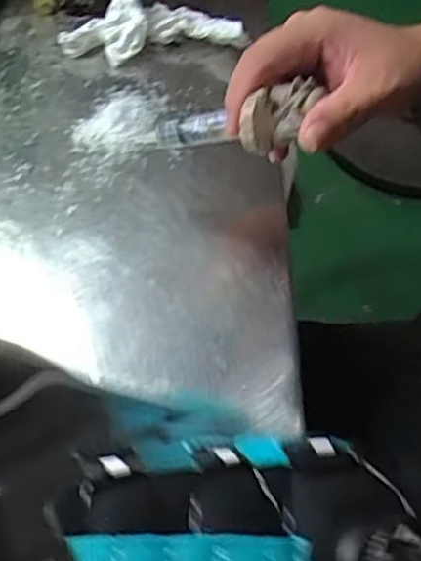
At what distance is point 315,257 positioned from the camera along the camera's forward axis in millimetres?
1204

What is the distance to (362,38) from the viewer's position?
1.145 ft

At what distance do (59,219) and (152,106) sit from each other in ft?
0.41

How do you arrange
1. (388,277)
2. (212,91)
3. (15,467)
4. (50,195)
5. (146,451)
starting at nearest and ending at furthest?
(15,467) < (146,451) < (50,195) < (212,91) < (388,277)

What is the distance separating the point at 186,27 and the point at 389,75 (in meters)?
0.23

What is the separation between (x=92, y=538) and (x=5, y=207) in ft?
1.09

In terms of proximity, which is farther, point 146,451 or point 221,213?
point 221,213

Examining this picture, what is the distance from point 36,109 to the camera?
1.602ft

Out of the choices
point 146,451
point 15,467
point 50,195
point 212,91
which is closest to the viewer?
point 15,467

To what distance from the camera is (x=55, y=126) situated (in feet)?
1.57

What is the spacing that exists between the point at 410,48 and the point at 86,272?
0.746ft

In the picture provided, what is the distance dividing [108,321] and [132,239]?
6.2cm

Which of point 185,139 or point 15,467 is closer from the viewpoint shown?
point 15,467

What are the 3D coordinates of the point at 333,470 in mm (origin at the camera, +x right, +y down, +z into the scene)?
(34, 53, 193)

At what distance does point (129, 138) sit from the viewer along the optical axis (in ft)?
1.58

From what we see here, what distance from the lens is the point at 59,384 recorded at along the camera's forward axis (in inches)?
7.29

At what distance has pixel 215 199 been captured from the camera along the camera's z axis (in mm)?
462

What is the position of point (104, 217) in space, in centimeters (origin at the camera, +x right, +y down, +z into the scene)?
(-7.2, -4.3, 44.3)

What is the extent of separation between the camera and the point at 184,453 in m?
0.18

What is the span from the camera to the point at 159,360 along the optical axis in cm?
39.5

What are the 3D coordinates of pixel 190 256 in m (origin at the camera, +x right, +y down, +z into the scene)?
(-0.013, -0.016, 0.437)

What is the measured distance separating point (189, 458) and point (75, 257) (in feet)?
0.88

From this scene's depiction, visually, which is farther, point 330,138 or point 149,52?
point 149,52
